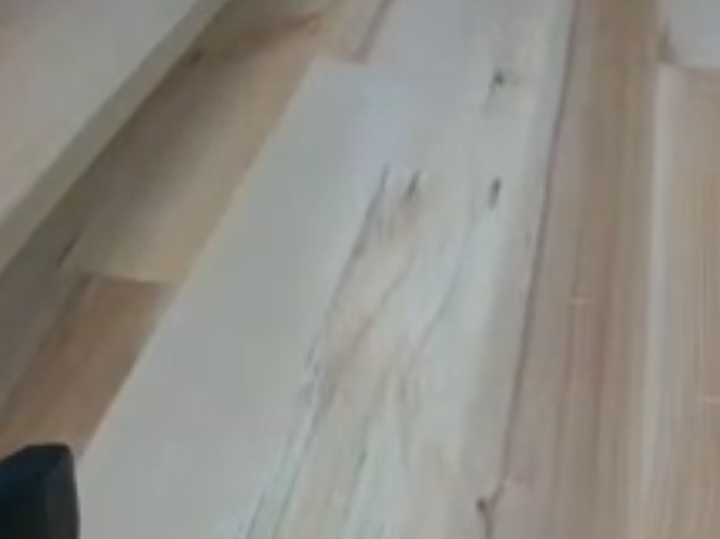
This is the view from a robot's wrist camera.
What is the range offset of the surface at (637, 105) behind the surface at (617, 269) (cm)? Round it.
8 cm

In terms of depth, which comes first from the camera: the surface at (393, 426) or the surface at (356, 71)?
The surface at (393, 426)

Which is farther from the spot the photo was taken from, the surface at (658, 92) or the surface at (216, 477)?
The surface at (658, 92)

distance from camera to the surface at (219, 363) (cm)? Round it.
29 cm

Measure the surface at (637, 105) to the surface at (356, 71), straight line. Measure in cm. Round it.
11 cm

